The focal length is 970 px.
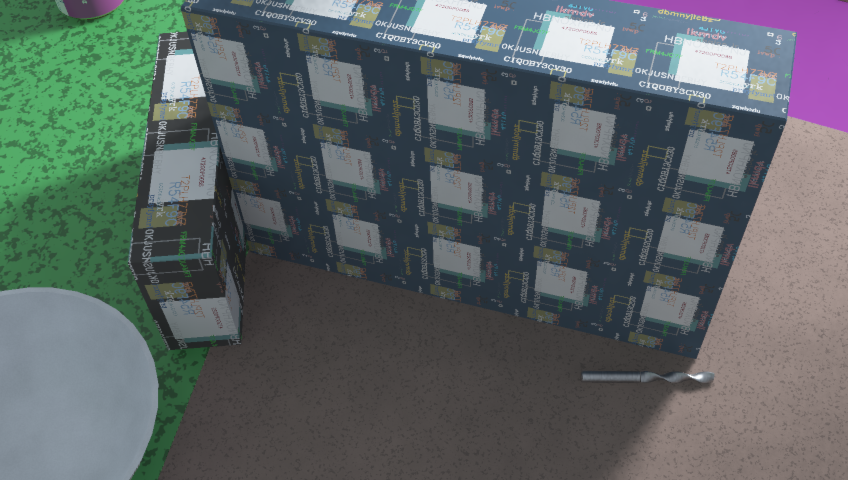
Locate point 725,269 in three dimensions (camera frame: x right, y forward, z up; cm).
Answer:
(14.7, 47.4, -1.4)

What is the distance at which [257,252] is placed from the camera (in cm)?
59.4

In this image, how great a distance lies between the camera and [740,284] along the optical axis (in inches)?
22.52

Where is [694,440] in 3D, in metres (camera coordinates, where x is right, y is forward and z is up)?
(0.143, 0.513, -0.106)

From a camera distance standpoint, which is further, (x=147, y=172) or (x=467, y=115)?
(x=147, y=172)

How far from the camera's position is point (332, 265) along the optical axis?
57.9 cm

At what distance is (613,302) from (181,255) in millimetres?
228

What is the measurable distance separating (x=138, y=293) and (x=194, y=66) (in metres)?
0.14

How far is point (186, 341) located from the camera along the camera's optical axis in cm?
54.9

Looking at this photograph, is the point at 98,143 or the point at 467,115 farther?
the point at 98,143

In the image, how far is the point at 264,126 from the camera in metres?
0.50

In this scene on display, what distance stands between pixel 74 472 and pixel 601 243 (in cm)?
29.7

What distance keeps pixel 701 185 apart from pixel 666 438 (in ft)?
0.50

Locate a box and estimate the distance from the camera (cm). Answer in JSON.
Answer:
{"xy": [186, 212], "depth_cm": 50.5}

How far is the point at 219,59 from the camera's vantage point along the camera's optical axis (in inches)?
18.34

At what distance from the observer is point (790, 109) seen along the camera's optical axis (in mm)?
1699

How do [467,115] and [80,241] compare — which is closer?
[467,115]

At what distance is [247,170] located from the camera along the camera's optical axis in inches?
20.87
